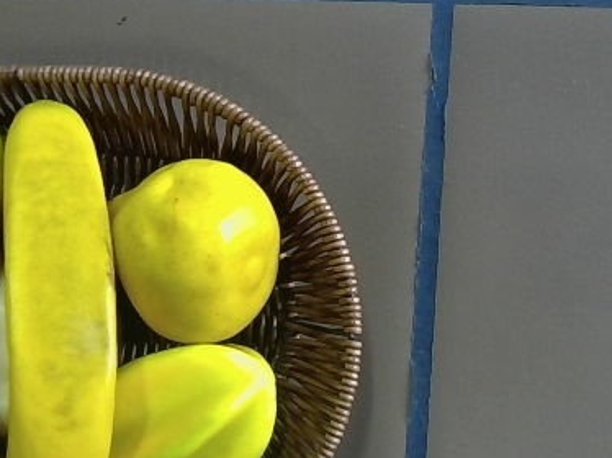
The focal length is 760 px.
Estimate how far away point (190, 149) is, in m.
0.354
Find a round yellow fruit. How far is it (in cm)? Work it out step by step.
Position in the image: (195, 247)
Edge pixels: (159, 168), (240, 331)
Size in pixels = sqrt((240 - 159)**2 + (331 - 168)**2) = 182 px
True size ~ 7.4 cm
Depth = focal length * true size / size in pixels = 760 * 7.4 / 182 = 30.9 cm
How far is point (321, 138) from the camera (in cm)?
36.6
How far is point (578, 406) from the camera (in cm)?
35.8
